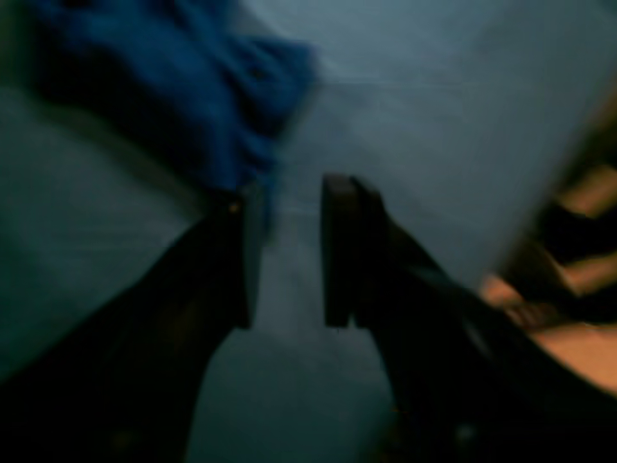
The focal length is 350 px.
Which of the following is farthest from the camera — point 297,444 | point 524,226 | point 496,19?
point 496,19

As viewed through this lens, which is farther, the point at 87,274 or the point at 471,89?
the point at 471,89

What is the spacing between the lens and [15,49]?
313 millimetres

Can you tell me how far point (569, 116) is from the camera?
33.7 centimetres

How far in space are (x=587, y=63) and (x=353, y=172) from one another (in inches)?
11.75

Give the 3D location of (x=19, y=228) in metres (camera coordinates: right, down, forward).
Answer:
(-0.208, -0.002, 0.246)

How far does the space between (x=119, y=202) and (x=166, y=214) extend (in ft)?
0.125

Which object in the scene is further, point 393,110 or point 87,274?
point 393,110

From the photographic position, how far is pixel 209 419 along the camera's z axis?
0.212 meters

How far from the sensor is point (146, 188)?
267 millimetres

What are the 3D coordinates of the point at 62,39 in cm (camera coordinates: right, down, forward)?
(-21.2, -16.6, 29.7)

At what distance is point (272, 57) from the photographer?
1.000ft

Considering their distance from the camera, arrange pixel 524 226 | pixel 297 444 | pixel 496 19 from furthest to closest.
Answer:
pixel 496 19 → pixel 524 226 → pixel 297 444

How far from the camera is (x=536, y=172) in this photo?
0.307 m

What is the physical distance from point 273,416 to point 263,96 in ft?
0.791

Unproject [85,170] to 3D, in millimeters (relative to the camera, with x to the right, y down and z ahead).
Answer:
(-175, -48, 271)

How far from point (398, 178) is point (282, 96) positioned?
120 mm

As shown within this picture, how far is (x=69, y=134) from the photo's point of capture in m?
0.283

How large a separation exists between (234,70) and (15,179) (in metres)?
0.191

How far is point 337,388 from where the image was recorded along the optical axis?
0.226 meters

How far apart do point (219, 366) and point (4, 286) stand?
15.5 cm

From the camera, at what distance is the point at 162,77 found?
278 millimetres

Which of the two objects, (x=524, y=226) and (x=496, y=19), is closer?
(x=524, y=226)
